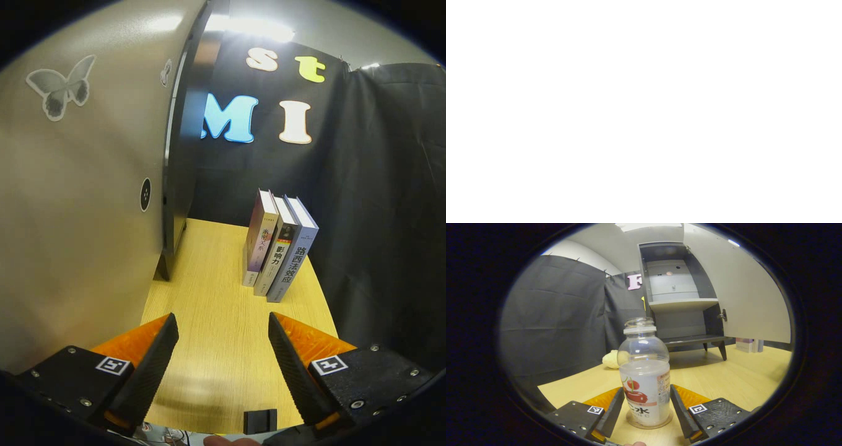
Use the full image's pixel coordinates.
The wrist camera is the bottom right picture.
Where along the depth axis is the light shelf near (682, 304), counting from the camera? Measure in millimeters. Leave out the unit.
429
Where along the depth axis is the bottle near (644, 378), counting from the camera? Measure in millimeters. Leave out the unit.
96
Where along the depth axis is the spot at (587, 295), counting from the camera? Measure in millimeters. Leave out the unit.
922
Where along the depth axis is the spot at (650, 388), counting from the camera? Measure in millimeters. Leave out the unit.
97
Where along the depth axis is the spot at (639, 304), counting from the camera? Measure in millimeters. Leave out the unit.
1072
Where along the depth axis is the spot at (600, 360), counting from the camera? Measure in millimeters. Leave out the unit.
935
